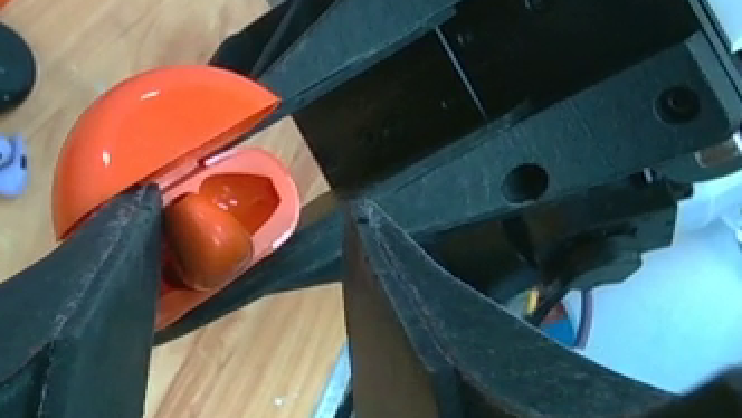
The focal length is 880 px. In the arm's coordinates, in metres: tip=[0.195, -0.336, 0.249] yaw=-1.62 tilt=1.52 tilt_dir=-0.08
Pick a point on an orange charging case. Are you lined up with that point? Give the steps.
Orange charging case: at (159, 128)
Where the gripper would land if lowered straight down: (223, 231)
Error right in the picture ≈ -0.019 m
Error up in the picture ≈ 0.009 m
Picture right, in the arm's axes = (cos(yaw), sin(yaw)) = (cos(-1.62), sin(-1.62)) = (-0.049, -0.999)
Picture up, in the arm's axes = (-sin(yaw), cos(yaw)) = (0.999, -0.049)
Move = error right × picture right + error up × picture up = -0.019 × (-0.049, -0.999) + 0.009 × (0.999, -0.049) = (0.010, 0.019) m
Target = tip + move = (0.195, -0.336) + (0.010, 0.019) = (0.205, -0.317) m
Length of the move = √(0.010² + 0.019²) = 0.021 m
Lined up (within 0.02 m)? 0.021 ≥ 0.02, so no
